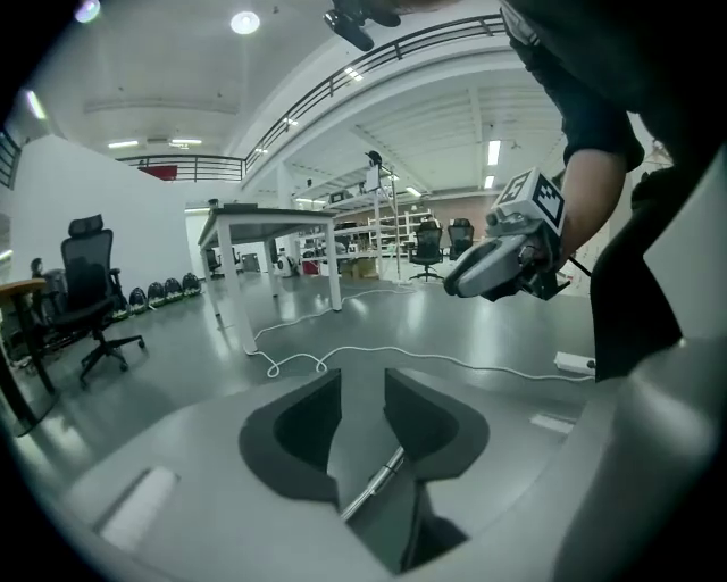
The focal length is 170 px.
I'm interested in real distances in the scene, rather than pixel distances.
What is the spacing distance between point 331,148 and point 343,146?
26.9 centimetres

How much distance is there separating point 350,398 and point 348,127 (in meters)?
3.313

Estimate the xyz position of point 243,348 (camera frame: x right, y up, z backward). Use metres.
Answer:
(-0.701, -0.360, -0.860)

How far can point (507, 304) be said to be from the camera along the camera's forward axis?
1103mm

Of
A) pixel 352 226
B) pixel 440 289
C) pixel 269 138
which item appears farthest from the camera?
pixel 269 138

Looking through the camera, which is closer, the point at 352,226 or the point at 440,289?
the point at 440,289

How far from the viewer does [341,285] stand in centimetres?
222.4

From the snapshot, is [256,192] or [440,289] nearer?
[440,289]

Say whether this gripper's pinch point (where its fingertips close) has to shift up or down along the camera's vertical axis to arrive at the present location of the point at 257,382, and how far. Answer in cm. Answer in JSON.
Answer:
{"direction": "down", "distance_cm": 35.0}

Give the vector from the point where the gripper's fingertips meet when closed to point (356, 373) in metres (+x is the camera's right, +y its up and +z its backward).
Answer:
(-0.035, -0.302, -0.552)

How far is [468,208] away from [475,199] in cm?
45.8

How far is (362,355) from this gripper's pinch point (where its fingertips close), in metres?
0.716

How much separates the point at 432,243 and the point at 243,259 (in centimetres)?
595.0

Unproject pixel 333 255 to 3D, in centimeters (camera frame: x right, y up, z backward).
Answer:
(-22.3, 24.6, -127.9)

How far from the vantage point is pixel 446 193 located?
6.043 meters

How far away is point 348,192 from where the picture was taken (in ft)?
8.236

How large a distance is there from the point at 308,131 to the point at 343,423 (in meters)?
3.663

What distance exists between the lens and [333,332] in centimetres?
101.5

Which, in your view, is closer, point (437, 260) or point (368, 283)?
point (368, 283)

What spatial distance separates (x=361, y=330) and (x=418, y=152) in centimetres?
441.0

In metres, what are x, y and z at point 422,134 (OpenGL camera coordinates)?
(1.168, 3.013, -2.606)

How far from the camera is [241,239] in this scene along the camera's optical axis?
60.57 inches

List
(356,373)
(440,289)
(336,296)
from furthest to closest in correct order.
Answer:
1. (440,289)
2. (336,296)
3. (356,373)

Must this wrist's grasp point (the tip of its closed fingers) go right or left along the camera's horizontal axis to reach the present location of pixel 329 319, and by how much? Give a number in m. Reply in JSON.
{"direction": "left", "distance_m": 0.242}

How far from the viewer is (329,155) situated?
3313 millimetres

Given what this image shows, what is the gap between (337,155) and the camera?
3351 millimetres

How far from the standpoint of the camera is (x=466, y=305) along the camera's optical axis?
47.61 inches
